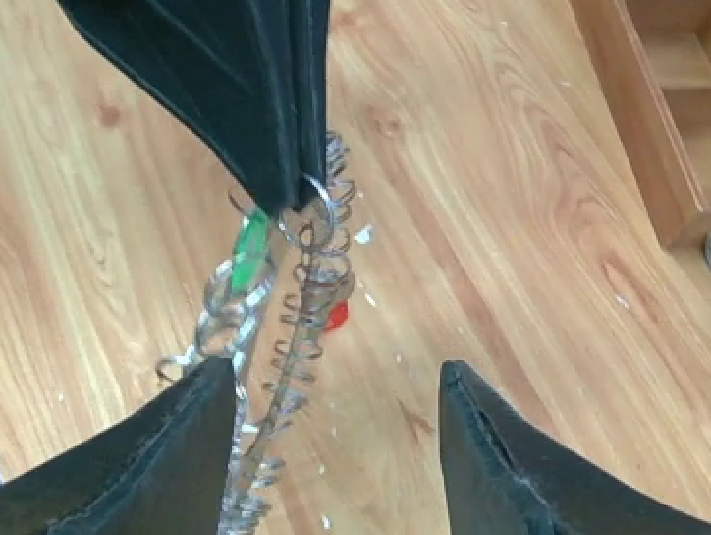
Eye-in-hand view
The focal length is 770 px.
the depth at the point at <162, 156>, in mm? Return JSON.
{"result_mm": 467}
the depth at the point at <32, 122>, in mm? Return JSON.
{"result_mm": 468}
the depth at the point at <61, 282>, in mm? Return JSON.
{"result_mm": 424}
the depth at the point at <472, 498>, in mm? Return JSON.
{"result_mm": 104}
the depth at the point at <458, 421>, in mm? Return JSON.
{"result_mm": 120}
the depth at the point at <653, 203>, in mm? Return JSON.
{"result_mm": 479}
